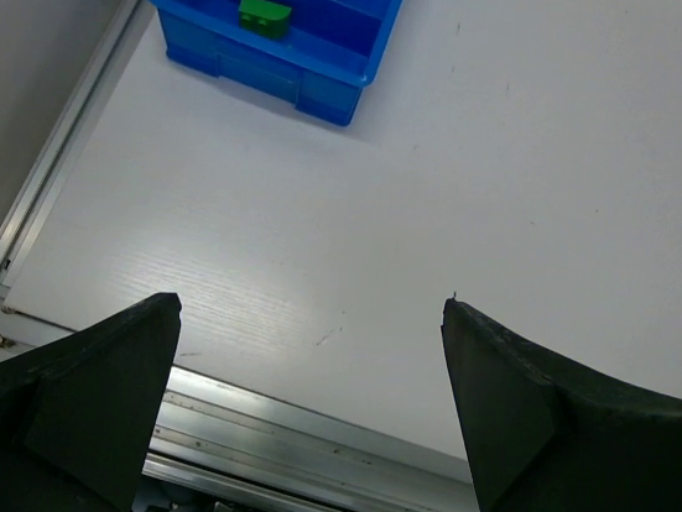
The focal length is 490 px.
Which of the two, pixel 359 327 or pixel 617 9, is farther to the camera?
pixel 617 9

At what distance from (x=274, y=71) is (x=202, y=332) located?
23.5cm

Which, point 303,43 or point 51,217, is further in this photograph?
point 303,43

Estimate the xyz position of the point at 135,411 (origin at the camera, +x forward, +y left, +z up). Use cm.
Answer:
(11.6, 5.0, -3.8)

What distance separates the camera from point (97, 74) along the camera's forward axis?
452 millimetres

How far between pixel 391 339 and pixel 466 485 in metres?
0.14

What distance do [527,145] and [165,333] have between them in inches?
18.63

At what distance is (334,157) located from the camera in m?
0.47

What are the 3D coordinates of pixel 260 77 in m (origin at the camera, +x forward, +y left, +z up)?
(0.442, 0.074, 0.164)

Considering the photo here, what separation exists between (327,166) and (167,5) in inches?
7.49

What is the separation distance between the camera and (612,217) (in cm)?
51.5

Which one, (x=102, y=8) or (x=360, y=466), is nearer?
(x=360, y=466)

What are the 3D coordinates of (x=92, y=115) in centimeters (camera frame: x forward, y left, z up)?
(43.9, 23.0, 13.0)

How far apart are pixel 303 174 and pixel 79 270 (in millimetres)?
214

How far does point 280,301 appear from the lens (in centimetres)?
43.0

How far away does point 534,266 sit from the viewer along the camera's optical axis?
1.590 feet

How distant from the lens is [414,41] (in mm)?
518

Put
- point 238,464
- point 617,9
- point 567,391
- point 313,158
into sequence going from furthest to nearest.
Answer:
point 617,9 → point 313,158 → point 238,464 → point 567,391

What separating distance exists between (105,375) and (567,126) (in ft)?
1.80

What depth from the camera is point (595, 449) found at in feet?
0.21

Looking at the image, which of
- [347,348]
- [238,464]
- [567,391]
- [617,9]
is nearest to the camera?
[567,391]

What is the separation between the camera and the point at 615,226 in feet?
1.69

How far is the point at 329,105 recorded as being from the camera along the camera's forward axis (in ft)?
1.47
